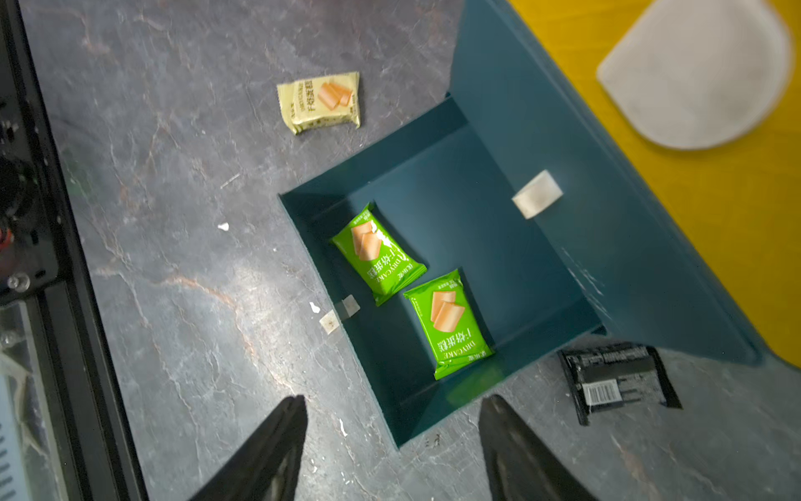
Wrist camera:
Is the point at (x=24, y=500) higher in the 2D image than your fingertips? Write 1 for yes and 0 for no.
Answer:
0.
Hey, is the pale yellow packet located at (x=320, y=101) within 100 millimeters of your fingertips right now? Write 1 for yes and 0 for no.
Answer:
0
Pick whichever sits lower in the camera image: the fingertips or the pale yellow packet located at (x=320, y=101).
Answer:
The fingertips are lower in the camera image.
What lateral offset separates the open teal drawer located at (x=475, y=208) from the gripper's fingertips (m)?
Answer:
For the open teal drawer located at (x=475, y=208): 0.075 meters to the right.
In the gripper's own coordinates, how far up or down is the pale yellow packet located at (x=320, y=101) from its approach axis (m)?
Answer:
The gripper's vertical error to the pale yellow packet located at (x=320, y=101), expressed in its own frame, is 0.086 meters up.
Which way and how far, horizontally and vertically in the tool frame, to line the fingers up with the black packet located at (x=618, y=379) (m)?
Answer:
The alignment correction needed for the black packet located at (x=618, y=379) in the gripper's frame is 0.177 meters to the right and 0.097 meters down.
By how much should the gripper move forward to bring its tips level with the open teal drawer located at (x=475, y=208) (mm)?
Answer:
The open teal drawer located at (x=475, y=208): 185 millimeters.
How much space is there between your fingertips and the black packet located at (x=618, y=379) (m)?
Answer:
approx 0.223 meters
